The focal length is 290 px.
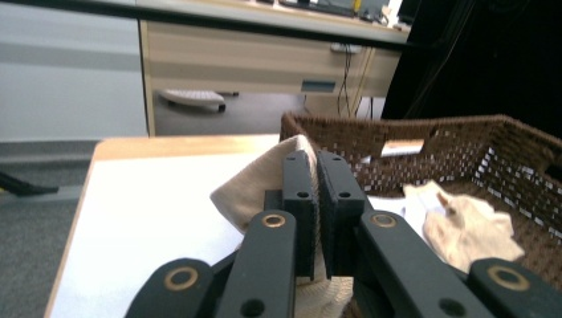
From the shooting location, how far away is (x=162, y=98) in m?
2.055

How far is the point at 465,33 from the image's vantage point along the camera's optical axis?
1353 millimetres

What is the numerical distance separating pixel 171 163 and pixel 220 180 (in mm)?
77

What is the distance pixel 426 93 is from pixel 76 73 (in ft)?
5.368

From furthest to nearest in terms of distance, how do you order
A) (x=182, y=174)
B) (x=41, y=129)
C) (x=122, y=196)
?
(x=41, y=129) > (x=182, y=174) > (x=122, y=196)

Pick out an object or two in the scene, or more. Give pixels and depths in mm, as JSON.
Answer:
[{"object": "basket", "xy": [464, 135], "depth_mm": 428}]

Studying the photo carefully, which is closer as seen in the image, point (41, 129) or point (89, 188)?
point (89, 188)

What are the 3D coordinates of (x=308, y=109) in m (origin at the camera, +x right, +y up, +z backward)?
(0.216, 0.403, -2.330)

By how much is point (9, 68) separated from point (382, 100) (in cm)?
189.0

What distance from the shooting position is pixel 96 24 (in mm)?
1128

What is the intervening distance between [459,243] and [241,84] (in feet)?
4.449

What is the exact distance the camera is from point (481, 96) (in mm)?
1425

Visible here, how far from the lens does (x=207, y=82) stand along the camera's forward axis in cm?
144.4

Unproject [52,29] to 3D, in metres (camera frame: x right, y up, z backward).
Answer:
(-0.876, 0.495, -1.091)

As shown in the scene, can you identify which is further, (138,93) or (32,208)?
(138,93)

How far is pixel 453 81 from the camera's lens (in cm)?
149.1

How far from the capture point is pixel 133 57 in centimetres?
123.6

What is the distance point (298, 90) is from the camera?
164.2 cm
